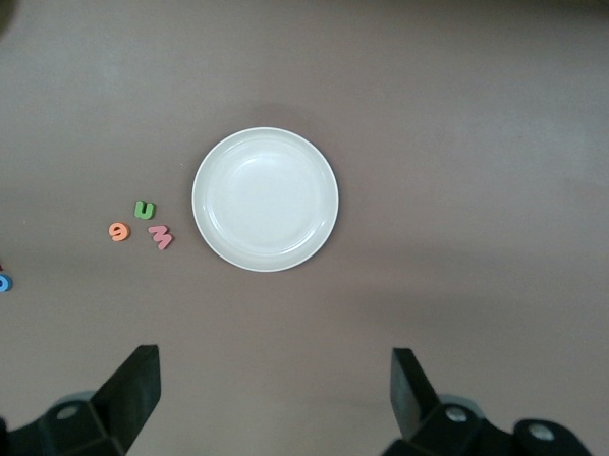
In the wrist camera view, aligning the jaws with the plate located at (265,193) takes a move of 4.1 centimeters to the left and 4.1 centimeters up.
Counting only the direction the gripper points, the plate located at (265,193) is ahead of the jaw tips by 39.7 centimeters.
